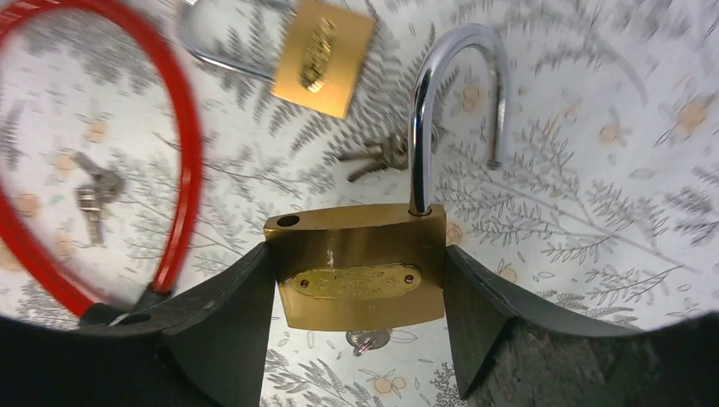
The 3D distance between the spot at column 129, row 30 and the spot at column 471, row 281 comes to 245 mm.
The z-distance from the camera to the spot at column 129, row 30 is 221 mm.
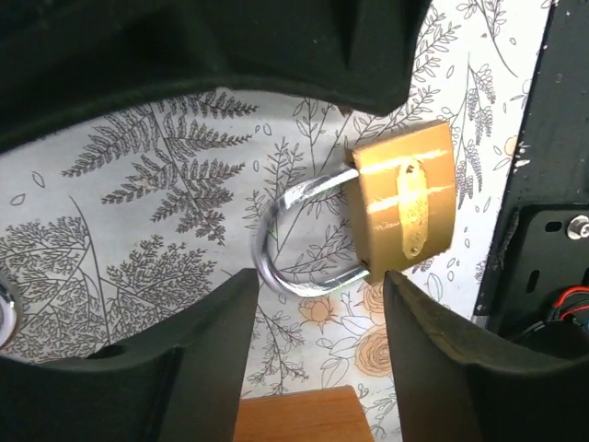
The 3D distance between the spot at column 317, row 176 and the spot at column 329, row 29 comes to 95 mm.
The z-distance from the camera to the spot at column 93, row 204 is 176 mm.
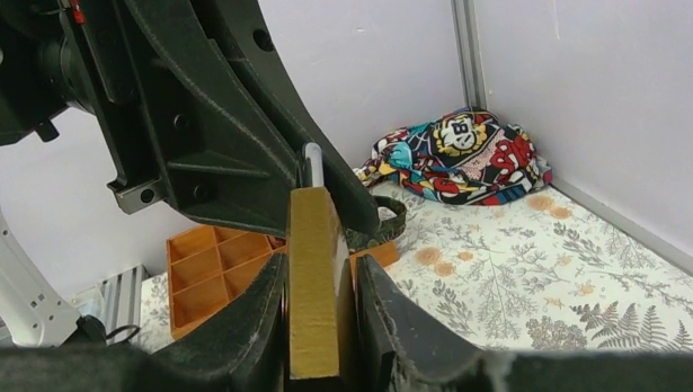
The 3D distance between the spot at column 672, row 254 and the spot at column 394, row 87 comes to 521 mm.
The z-distance from the camera to the spot at column 486, row 215 is 784 mm.
